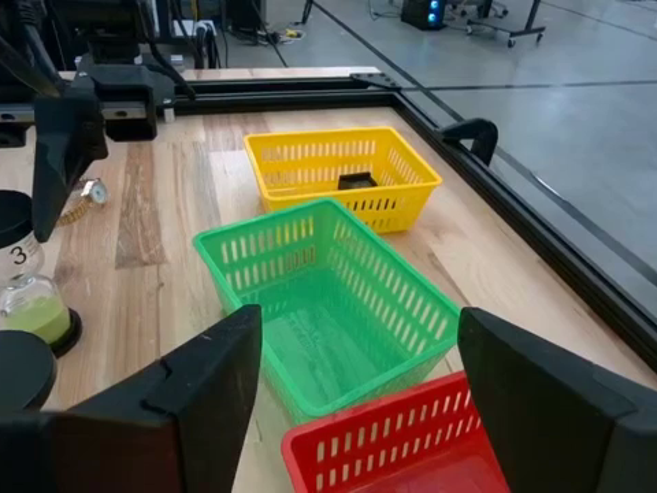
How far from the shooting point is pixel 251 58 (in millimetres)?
3336

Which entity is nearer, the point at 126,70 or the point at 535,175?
the point at 126,70

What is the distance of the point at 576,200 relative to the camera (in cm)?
223.9

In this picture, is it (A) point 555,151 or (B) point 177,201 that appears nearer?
(B) point 177,201

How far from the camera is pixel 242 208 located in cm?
42.0

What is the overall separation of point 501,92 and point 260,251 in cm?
353.9

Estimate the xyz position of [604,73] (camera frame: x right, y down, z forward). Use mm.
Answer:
(2366, -1487, 3860)

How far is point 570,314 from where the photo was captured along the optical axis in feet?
1.142

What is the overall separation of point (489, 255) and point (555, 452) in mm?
344

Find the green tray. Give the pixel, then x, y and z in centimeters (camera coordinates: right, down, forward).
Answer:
(333,308), at (0.3, 4.6, 33.1)

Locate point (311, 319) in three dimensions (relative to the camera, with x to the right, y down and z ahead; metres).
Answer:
(-0.012, 0.053, 0.321)

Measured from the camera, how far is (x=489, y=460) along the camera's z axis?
0.813 ft

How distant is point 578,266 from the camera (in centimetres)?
36.6

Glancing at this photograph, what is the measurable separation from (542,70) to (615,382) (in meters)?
4.410

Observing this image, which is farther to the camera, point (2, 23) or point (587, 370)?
point (2, 23)

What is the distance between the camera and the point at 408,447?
233 mm

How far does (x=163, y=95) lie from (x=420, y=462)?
0.506m

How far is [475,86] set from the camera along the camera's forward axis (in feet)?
11.020
